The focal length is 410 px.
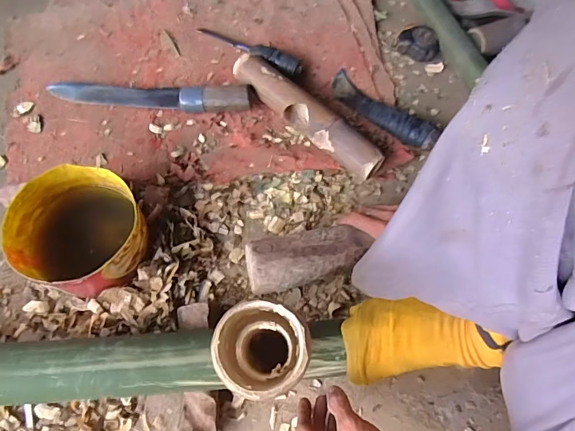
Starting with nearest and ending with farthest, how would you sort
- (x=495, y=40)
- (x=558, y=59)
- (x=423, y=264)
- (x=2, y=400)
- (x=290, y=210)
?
(x=558, y=59) → (x=423, y=264) → (x=2, y=400) → (x=290, y=210) → (x=495, y=40)

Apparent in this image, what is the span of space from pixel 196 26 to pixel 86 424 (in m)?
0.63

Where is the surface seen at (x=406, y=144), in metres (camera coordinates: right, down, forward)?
(0.188, -0.112, 0.651)

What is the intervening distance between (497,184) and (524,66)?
4.6 centimetres

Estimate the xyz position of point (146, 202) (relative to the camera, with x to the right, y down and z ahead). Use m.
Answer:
(-0.204, -0.019, 0.599)

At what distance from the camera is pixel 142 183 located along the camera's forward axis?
1.992ft

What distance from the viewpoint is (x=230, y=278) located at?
0.58 meters

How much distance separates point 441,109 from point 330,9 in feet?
0.89

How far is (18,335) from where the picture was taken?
0.53 metres

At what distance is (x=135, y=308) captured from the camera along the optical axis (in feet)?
1.74

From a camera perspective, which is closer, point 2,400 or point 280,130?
point 2,400

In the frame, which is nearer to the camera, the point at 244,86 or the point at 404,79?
the point at 244,86

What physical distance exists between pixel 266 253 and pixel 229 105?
0.25 m

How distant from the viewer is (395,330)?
0.46 m

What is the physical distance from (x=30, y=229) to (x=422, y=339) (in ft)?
1.64

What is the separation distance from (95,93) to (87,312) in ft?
1.13

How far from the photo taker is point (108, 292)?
1.720 feet

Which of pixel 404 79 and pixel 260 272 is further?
pixel 404 79

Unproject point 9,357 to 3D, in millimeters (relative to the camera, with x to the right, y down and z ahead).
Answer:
(-291, 149, 434)

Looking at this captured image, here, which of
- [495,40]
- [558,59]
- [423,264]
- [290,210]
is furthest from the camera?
[495,40]

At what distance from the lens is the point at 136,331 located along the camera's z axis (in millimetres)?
536

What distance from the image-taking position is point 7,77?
0.67 m

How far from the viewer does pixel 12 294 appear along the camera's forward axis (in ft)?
1.82
